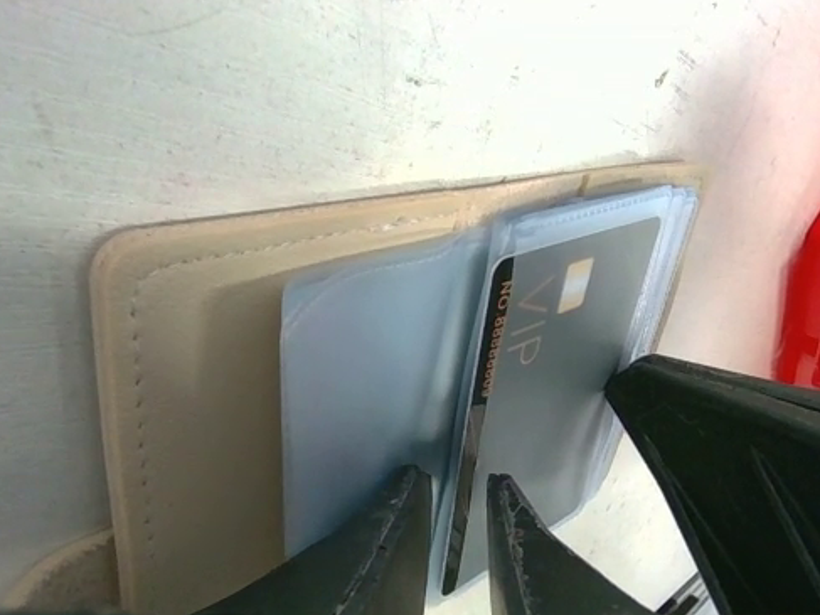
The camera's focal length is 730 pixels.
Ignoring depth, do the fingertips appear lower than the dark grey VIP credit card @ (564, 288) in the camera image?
Yes.
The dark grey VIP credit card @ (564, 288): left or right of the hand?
Hmm, right.
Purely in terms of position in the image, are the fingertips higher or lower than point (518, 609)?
The fingertips are higher in the image.
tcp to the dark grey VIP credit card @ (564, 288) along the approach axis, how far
29 mm more.
